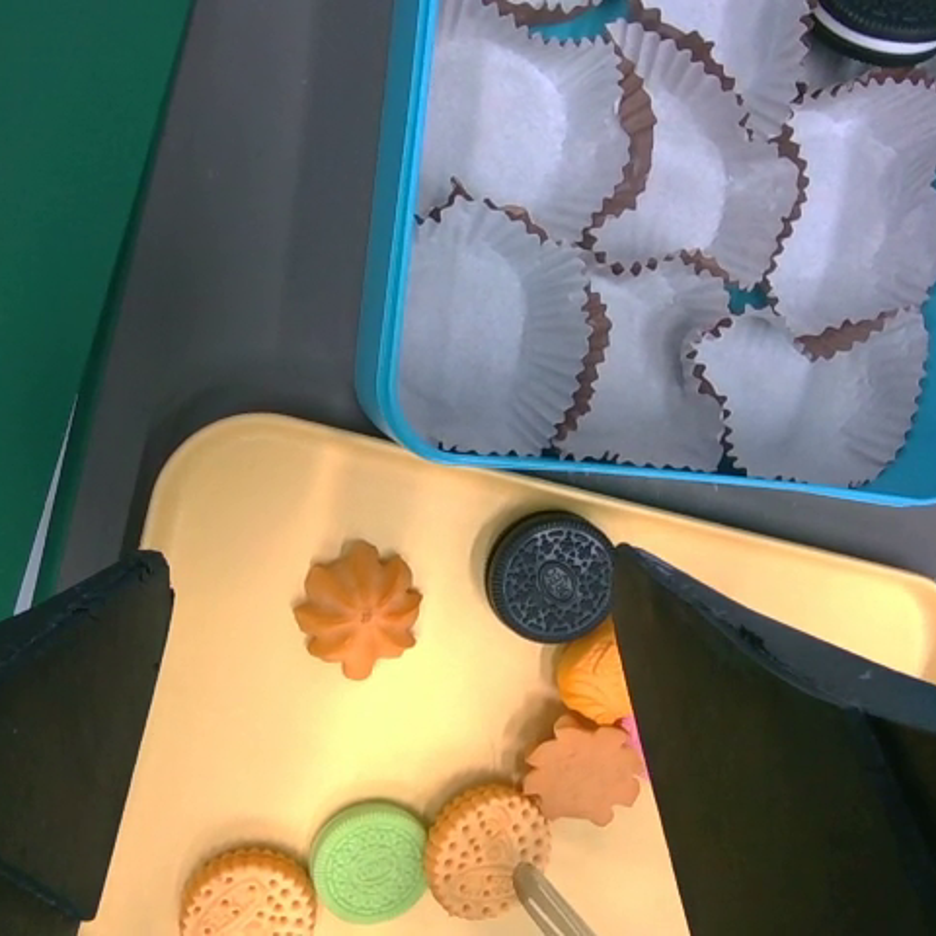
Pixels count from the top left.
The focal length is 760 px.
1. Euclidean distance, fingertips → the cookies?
10.6 cm
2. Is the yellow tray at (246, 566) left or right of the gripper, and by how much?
Left: 4.7 cm
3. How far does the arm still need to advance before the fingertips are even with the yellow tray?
5.7 cm
